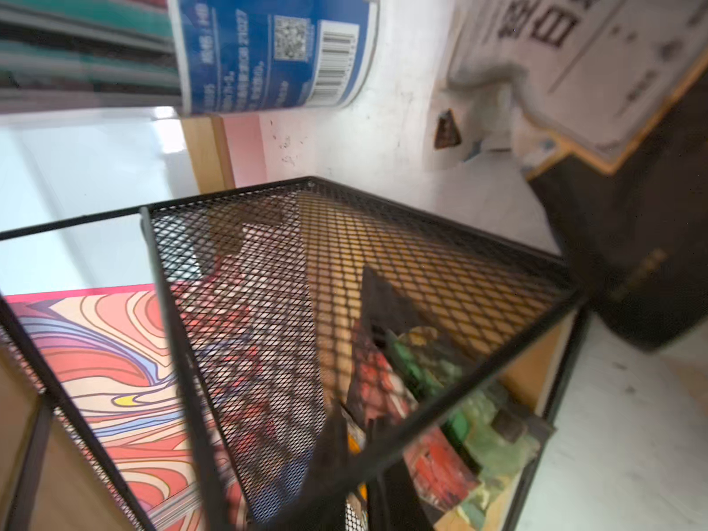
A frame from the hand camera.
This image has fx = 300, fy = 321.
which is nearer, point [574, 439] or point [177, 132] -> point [574, 439]
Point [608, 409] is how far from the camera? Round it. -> ~8 cm
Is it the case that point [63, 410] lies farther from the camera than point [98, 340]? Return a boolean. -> false
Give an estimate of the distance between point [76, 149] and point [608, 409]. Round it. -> ~32 cm
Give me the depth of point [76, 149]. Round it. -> ~21 cm
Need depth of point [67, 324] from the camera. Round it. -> ~44 cm
